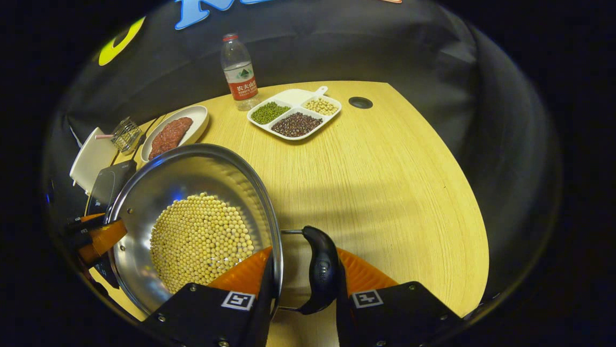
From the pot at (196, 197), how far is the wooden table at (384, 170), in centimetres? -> approx. 28.0 cm
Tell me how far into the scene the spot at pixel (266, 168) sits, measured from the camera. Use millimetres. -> approx. 250 mm
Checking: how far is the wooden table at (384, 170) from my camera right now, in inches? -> approx. 9.1 in
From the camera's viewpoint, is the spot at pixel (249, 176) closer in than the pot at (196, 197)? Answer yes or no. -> yes
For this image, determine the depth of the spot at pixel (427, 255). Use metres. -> approx. 0.149 m
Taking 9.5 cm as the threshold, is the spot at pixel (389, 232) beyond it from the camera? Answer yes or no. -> yes
